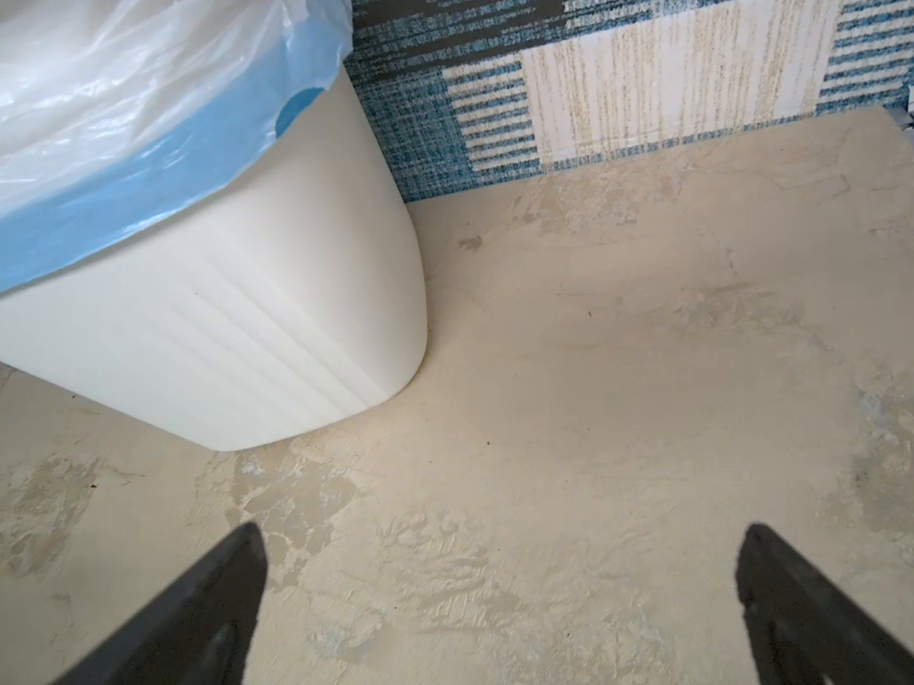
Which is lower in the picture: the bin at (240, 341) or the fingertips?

The fingertips

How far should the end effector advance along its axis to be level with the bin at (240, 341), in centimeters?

15.5

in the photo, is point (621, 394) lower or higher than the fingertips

Higher

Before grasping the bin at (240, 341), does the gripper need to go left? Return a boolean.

True

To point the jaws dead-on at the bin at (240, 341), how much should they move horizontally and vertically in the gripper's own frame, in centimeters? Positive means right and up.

-13.5, -5.0

